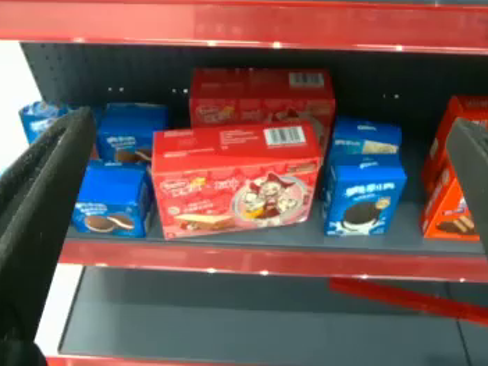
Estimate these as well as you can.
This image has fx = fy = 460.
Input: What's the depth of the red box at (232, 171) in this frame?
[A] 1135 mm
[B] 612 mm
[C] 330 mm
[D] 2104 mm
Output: B
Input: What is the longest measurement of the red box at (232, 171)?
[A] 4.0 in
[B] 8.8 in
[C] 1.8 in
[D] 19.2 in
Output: B
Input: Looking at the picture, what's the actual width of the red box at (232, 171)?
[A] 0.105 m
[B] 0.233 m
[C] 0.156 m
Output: C
